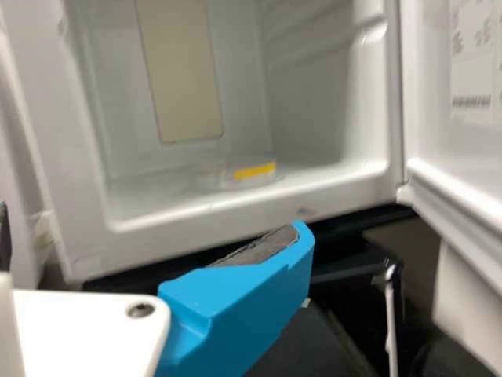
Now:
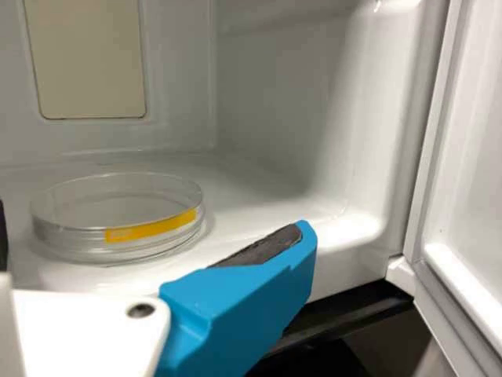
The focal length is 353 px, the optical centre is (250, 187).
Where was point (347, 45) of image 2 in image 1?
[351, 63]
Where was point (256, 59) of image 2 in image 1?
[295, 83]
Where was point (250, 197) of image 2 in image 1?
[303, 167]
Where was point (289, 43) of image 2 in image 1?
[316, 68]
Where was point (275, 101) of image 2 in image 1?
[312, 107]
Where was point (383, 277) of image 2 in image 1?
[394, 200]
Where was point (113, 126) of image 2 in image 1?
[202, 144]
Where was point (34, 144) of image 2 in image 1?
[154, 161]
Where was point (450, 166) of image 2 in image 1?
[418, 120]
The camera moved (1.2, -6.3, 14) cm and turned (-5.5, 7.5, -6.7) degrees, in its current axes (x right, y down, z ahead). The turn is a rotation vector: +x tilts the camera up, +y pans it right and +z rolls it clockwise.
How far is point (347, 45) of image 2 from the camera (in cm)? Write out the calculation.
Same point in image 1: (351, 63)
Lens distortion: small
Corrected for the turn = (351, 63) rotated by (5.5, -7.5, 6.7) degrees = (321, 38)
Disparity in x = 321 - 347 = -26 px
Pixels from centre = 321 - 250 = 71 px
Depth = (focal length * move right - pixels from centre * move ahead) / disparity = (353 * 1.2 - 71 * 14) / (-26) = (423.6 - 994) / (-26) = -570.4 / (-26) = 21.9 cm
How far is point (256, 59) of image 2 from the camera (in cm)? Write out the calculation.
Same point in image 1: (295, 83)
Lens distortion: small
Corrected for the turn = (295, 83) rotated by (5.5, -7.5, 6.7) degrees = (263, 50)
Disparity in y = 50 - 59 = -9 px, too small to triangulate
Depth by eye ≈ 31.0 cm
